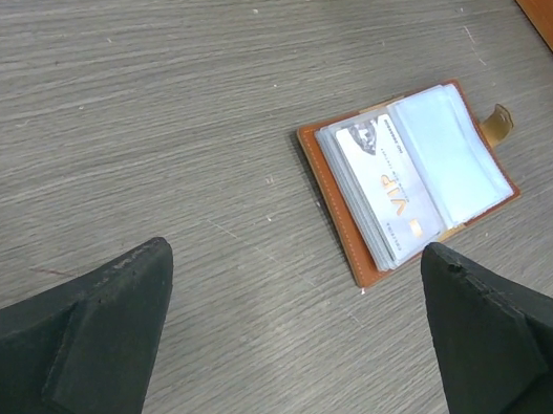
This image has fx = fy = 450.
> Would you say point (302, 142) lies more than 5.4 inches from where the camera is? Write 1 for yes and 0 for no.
1
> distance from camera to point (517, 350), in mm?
~81 millimetres
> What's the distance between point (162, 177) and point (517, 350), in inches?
~7.5 inches
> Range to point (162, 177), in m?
~0.237 metres
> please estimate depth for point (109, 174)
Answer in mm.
~226 millimetres
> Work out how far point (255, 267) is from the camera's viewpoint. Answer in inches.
~9.7 inches
